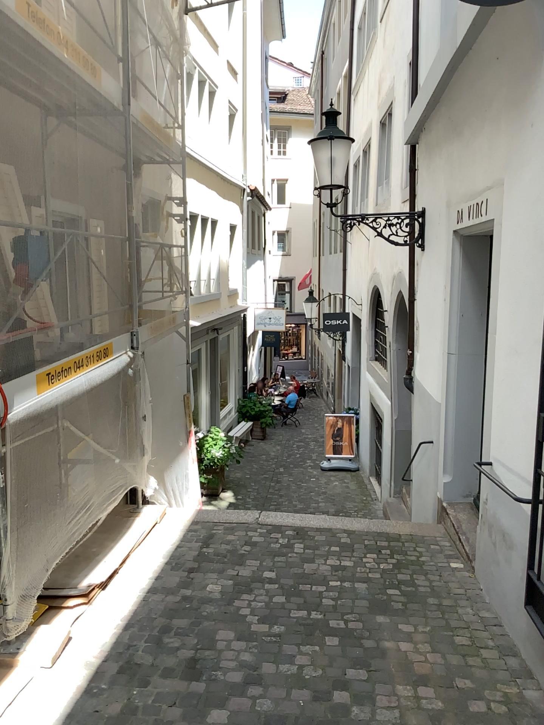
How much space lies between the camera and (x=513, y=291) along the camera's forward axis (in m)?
3.39

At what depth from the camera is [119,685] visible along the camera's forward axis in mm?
2766

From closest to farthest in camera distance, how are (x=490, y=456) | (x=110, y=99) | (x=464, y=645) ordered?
(x=464, y=645), (x=490, y=456), (x=110, y=99)

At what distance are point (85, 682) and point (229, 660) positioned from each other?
0.69 m

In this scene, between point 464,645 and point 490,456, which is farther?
point 490,456

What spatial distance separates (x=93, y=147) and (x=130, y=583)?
2.93 m

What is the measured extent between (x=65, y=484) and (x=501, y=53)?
11.5ft

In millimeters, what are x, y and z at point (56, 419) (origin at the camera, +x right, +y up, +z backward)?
(-1269, -345, -3547)

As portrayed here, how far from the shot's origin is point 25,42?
3.11m

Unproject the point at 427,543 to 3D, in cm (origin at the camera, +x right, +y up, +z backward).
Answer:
(123, -146, -481)

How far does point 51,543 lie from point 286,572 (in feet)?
5.39

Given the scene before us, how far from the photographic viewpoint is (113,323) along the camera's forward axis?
4.72m

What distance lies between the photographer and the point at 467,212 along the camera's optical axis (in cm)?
434

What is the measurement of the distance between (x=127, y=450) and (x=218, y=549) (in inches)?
42.1

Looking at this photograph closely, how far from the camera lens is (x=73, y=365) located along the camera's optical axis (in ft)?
12.9

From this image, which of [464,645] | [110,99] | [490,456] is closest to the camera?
[464,645]

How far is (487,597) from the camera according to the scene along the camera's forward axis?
12.2ft

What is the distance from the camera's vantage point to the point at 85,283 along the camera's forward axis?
159 inches

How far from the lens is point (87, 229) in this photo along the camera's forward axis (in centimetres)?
407

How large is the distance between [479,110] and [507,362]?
1.63m

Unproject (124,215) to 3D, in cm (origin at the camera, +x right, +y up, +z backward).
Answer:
(-119, 117, -486)
